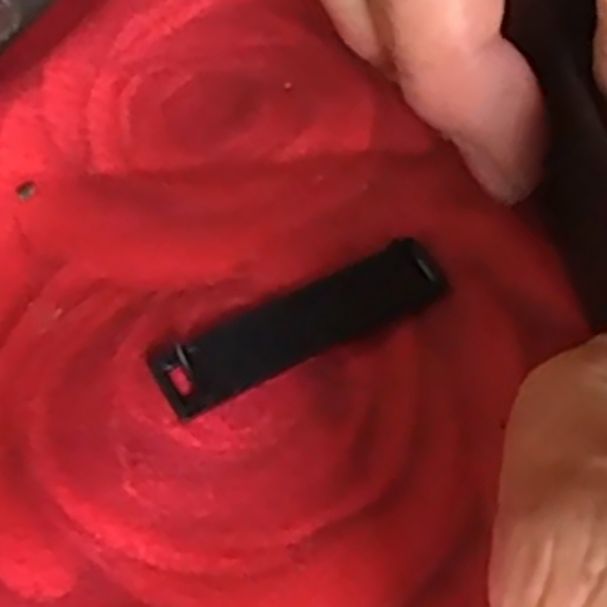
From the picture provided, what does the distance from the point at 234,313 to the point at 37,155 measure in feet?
0.175

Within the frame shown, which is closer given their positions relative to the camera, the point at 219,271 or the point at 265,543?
the point at 265,543

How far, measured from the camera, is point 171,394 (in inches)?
5.80

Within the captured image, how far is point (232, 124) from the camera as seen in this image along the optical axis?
0.608 feet

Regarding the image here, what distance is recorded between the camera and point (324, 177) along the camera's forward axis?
6.81 inches

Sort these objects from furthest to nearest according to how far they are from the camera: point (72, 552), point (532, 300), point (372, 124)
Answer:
1. point (372, 124)
2. point (532, 300)
3. point (72, 552)

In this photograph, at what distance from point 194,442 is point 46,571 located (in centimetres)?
2.6

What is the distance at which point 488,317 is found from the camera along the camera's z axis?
15.8 centimetres

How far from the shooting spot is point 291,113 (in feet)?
0.607

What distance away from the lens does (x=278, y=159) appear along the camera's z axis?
0.587 ft

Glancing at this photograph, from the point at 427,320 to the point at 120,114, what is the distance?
0.071 metres

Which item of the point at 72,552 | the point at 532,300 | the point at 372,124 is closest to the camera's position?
the point at 72,552

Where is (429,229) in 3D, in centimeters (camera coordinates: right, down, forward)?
(2.0, -1.2, 16.6)

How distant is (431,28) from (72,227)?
6.8 cm

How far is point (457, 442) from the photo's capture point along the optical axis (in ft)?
0.480

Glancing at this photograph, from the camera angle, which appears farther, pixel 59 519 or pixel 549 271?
pixel 549 271

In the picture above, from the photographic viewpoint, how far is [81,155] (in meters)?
0.185

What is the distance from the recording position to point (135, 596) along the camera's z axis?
0.137 metres

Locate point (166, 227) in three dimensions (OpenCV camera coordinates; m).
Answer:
(-0.022, -0.012, 0.171)

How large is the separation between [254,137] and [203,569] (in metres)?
0.078

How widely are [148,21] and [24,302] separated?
64 millimetres

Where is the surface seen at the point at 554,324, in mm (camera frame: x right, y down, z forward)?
(38, 3, 156)
